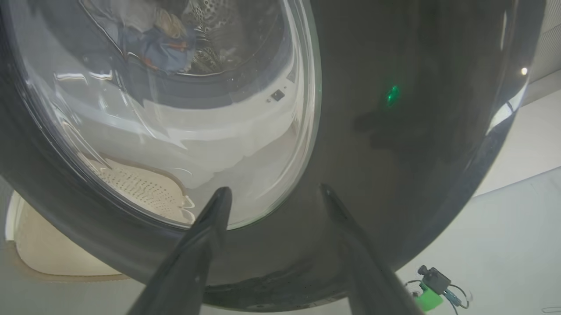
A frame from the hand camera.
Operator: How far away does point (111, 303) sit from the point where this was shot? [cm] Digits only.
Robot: 41.2
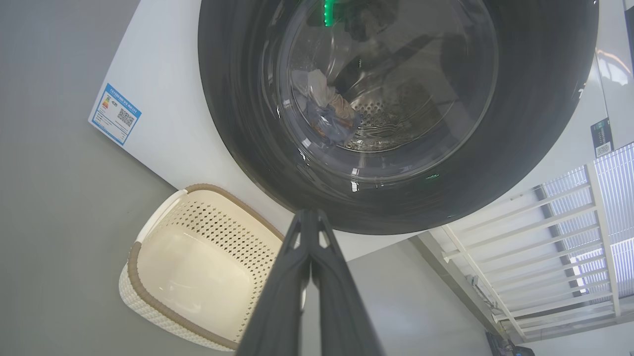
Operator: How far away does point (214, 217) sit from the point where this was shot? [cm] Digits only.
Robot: 49.4
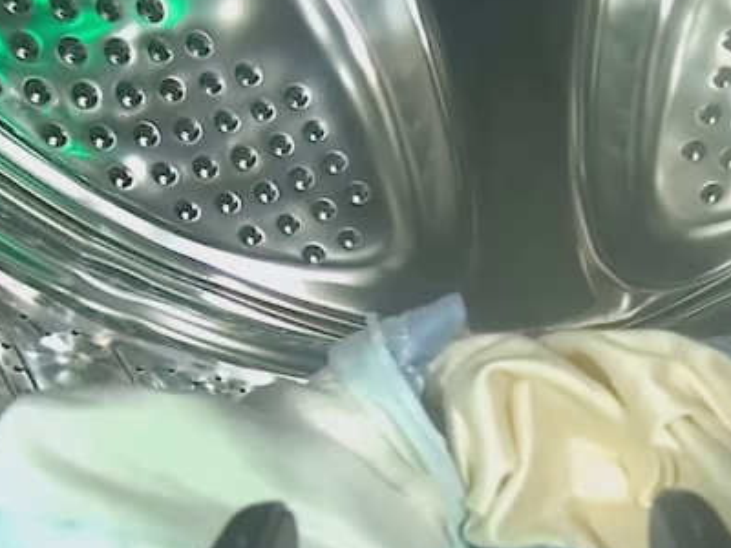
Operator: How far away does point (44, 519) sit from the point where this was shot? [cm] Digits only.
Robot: 15.3
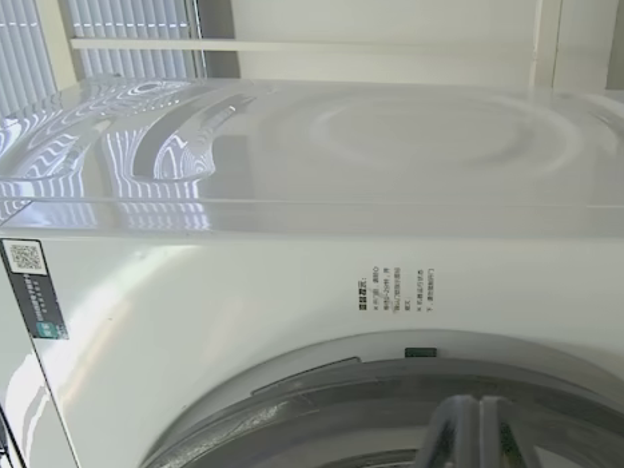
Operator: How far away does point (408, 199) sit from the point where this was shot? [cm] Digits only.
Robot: 42.0
